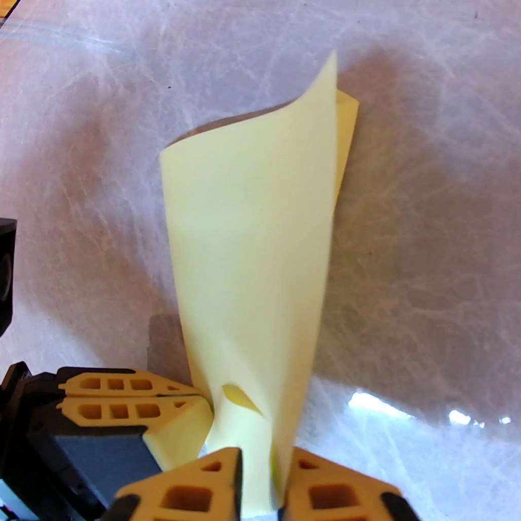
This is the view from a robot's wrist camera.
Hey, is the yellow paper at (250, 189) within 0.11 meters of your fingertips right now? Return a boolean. true
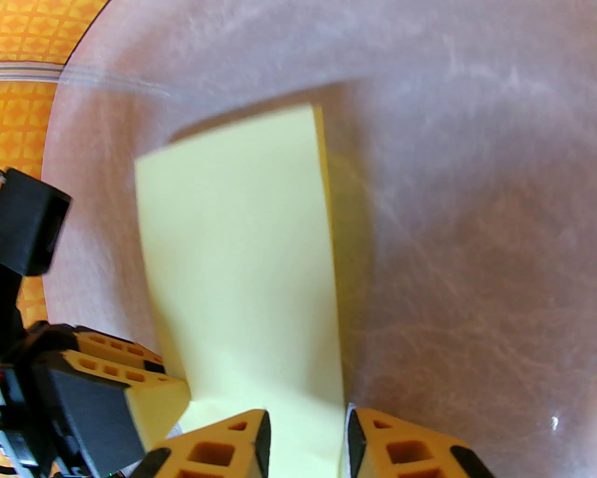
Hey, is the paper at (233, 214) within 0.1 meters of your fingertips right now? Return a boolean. true
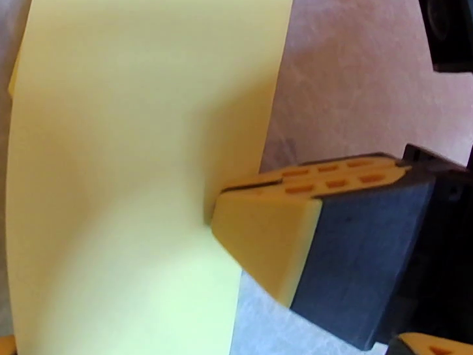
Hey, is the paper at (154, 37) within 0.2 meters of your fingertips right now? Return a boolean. true
